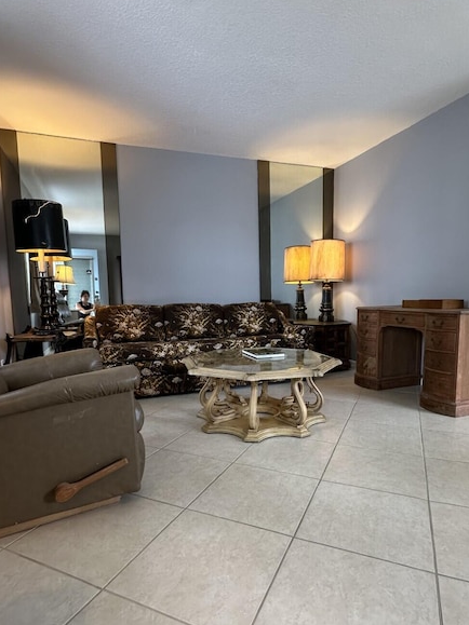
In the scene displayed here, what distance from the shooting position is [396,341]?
345cm

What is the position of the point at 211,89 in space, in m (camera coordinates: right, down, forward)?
(-0.18, -1.70, 2.95)

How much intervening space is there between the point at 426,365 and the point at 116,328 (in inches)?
107

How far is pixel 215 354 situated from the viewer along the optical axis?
2689mm

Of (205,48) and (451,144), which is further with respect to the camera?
(451,144)

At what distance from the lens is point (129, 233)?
160 inches

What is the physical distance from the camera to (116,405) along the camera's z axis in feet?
4.72

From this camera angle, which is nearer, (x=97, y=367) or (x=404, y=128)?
(x=97, y=367)

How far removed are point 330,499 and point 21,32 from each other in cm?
309

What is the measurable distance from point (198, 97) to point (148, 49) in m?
0.66

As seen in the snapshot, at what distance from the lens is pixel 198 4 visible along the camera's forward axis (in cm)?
212

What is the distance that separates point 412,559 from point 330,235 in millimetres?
4074

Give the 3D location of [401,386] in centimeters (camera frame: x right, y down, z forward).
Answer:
(162, 74, 349)

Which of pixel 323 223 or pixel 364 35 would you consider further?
pixel 323 223

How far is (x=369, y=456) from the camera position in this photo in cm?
199

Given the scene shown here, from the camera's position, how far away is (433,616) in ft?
3.19

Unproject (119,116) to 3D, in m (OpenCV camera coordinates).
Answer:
(-1.01, -1.71, 3.37)

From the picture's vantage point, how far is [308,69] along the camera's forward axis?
2708mm

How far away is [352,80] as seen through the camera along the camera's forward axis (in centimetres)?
284

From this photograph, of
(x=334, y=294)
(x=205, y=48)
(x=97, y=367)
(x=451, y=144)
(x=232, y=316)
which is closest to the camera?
(x=97, y=367)

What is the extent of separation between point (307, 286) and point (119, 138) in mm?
2719

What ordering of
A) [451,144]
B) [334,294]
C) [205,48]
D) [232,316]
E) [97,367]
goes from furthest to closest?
[334,294]
[232,316]
[451,144]
[205,48]
[97,367]

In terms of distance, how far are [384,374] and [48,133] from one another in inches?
156
